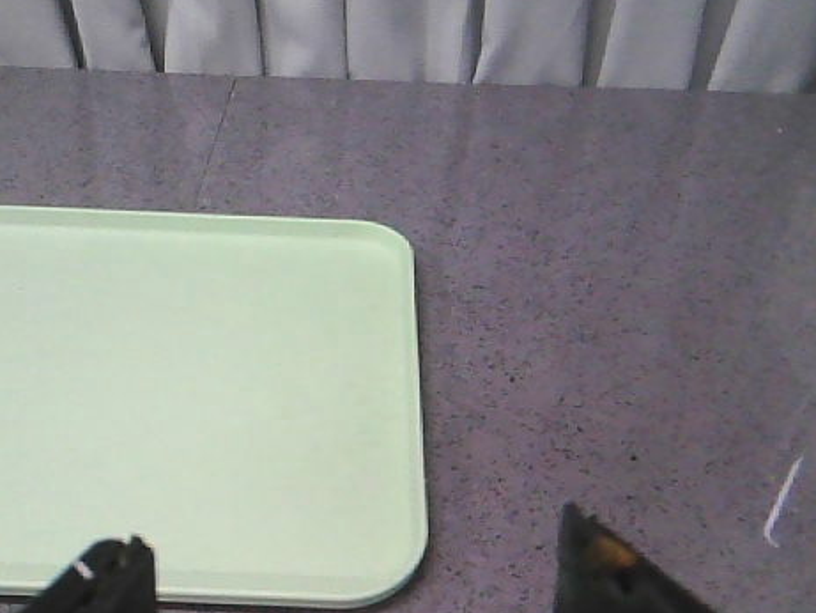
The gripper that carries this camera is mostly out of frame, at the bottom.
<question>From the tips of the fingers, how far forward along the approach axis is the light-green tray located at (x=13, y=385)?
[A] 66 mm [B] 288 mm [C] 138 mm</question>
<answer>B</answer>
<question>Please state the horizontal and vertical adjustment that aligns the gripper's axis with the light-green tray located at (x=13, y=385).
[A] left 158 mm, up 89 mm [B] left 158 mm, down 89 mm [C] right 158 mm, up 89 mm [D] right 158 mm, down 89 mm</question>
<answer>B</answer>
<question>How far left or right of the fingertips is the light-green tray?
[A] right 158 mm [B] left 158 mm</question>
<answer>B</answer>
